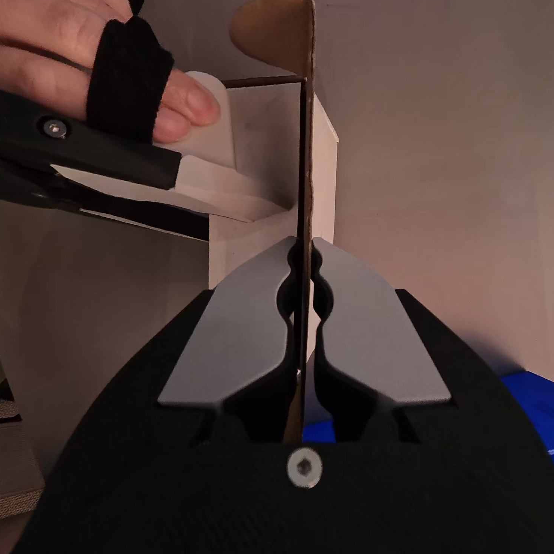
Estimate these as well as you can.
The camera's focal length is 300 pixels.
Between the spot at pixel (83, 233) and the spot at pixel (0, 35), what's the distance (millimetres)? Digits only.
167
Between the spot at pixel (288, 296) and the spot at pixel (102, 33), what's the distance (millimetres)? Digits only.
120
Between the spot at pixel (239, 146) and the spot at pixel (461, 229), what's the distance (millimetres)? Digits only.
225
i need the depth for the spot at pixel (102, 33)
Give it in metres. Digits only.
0.114
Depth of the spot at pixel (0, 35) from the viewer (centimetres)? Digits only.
11.7
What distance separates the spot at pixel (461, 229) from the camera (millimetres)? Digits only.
263
